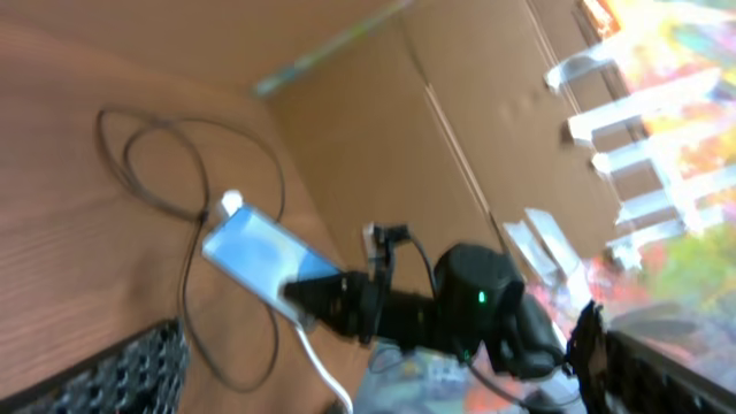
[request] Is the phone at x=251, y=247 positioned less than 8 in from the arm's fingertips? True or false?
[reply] False
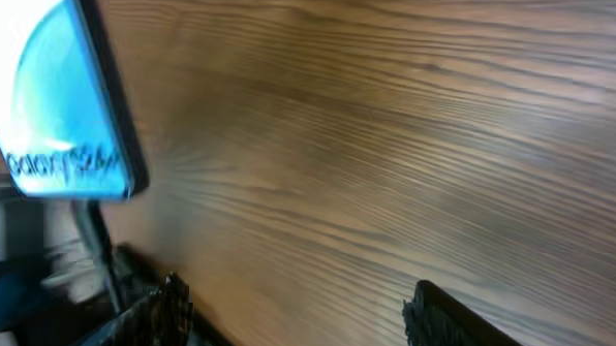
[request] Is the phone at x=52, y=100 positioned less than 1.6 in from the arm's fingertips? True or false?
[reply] False
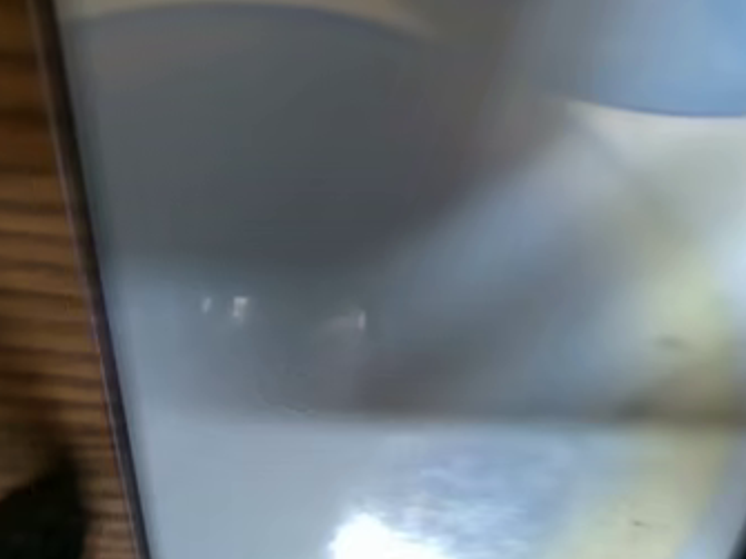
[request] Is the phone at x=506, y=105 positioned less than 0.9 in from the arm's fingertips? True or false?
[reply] False
